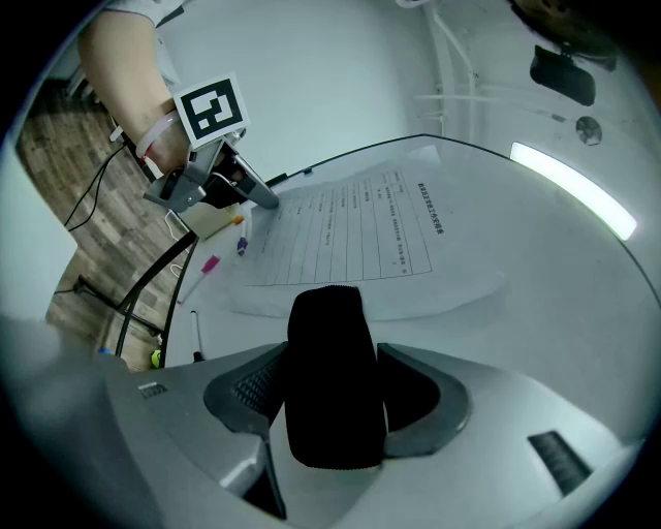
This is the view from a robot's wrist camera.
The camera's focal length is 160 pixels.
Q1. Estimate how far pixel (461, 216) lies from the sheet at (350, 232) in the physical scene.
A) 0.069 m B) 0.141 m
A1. B

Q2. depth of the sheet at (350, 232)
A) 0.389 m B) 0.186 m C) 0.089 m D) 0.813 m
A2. B

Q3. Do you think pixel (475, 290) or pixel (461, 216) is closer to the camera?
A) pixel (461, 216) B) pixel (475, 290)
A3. B

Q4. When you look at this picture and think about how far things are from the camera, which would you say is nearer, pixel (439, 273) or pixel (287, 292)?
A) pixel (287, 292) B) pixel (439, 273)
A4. B

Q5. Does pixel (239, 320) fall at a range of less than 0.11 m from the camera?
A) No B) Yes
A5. A

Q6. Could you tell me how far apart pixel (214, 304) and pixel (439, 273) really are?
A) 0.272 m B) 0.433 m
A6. A

